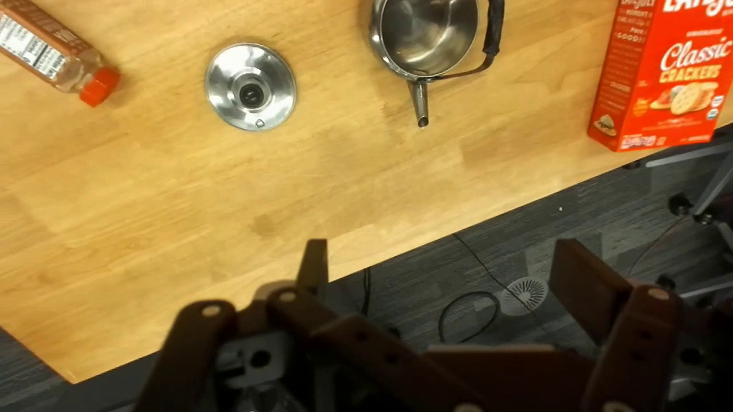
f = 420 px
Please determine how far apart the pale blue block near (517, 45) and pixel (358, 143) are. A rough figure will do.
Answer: I can't find the pale blue block in this picture.
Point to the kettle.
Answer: (428, 36)
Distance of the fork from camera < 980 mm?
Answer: I can't tell, because I don't see any fork.
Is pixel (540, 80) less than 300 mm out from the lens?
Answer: No.
